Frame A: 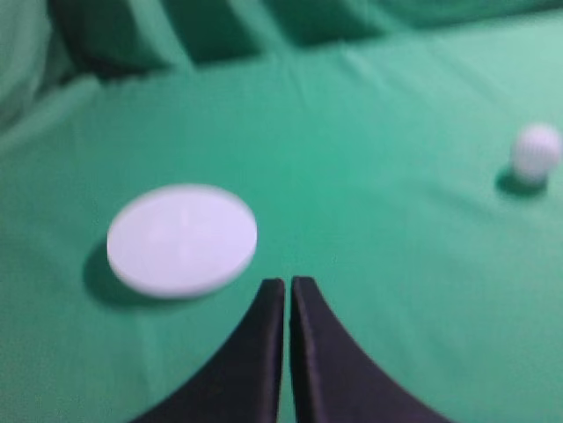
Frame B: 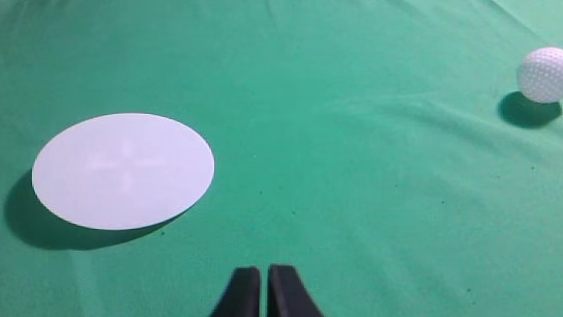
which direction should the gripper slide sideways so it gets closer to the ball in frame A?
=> Right.
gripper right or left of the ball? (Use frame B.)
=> Left.
